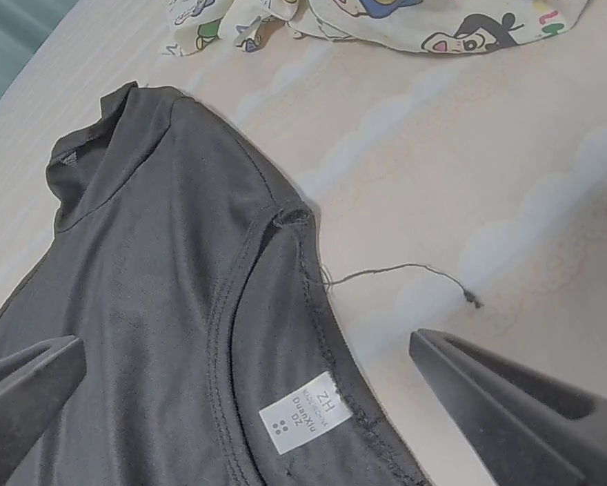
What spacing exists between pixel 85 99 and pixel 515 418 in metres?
0.51

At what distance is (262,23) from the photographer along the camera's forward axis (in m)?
0.23

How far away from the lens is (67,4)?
1013 mm

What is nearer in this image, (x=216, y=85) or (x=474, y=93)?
(x=474, y=93)

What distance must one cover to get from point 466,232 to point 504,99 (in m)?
0.06

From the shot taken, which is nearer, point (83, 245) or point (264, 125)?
point (264, 125)

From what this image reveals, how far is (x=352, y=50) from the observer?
0.19 m

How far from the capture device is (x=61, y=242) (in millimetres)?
275

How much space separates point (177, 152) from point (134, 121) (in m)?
0.09

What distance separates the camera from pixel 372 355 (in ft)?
0.47

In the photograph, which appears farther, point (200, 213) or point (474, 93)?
point (200, 213)

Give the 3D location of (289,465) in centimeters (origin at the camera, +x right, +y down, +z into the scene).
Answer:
(-0.3, 9.1, 14.0)

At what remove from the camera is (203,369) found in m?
0.17

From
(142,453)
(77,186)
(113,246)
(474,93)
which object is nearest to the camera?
(474,93)

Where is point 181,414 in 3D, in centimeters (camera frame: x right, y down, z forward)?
(-5.7, 8.8, 16.9)

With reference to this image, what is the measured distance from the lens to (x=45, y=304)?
0.850ft

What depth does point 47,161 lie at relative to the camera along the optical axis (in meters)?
0.38

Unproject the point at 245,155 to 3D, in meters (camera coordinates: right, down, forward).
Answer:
(-0.032, -0.048, 0.193)

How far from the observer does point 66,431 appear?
0.658 feet

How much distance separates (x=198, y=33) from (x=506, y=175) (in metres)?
0.24

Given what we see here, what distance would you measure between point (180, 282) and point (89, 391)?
0.333 feet

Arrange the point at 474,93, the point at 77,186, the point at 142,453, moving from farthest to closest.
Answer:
1. the point at 77,186
2. the point at 142,453
3. the point at 474,93

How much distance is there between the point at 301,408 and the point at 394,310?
0.05m
